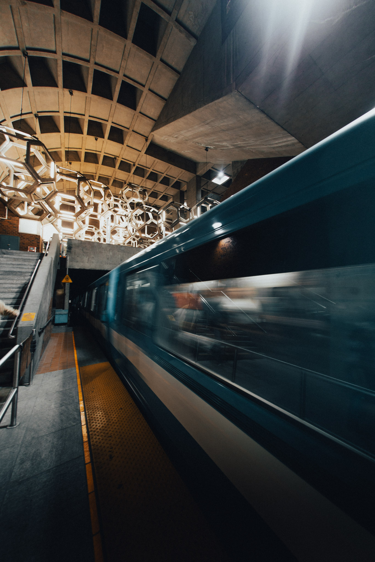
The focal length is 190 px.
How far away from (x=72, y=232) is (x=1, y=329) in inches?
262

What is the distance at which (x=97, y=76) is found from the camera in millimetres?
8211

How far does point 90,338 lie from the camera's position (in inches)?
282

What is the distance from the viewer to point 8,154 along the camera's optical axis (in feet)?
33.9

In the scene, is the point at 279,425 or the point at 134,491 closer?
the point at 279,425

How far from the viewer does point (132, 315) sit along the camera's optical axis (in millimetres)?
3113

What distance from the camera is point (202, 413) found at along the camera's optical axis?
4.49ft

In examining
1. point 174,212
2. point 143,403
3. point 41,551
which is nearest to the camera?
point 41,551

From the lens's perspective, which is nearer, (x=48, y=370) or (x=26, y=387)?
(x=26, y=387)

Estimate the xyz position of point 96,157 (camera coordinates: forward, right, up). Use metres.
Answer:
(12.53, -5.89, 7.98)

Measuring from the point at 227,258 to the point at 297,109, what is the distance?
4.92 m

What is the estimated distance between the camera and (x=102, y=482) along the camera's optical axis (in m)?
1.64

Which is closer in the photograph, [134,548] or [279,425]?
[279,425]

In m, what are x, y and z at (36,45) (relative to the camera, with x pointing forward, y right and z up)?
(6.57, -5.10, 7.94)

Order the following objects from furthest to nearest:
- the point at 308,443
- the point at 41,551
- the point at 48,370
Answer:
the point at 48,370 → the point at 41,551 → the point at 308,443

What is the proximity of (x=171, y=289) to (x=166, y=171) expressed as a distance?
1275 cm

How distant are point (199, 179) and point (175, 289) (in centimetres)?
1248

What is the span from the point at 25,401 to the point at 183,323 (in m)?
2.73

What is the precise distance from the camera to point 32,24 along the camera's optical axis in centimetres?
600

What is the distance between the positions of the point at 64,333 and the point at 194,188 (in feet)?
36.1

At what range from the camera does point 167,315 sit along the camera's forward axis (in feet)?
7.15

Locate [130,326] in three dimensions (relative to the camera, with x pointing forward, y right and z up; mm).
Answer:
(3129, -923, -726)

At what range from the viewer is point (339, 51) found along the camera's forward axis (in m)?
3.32
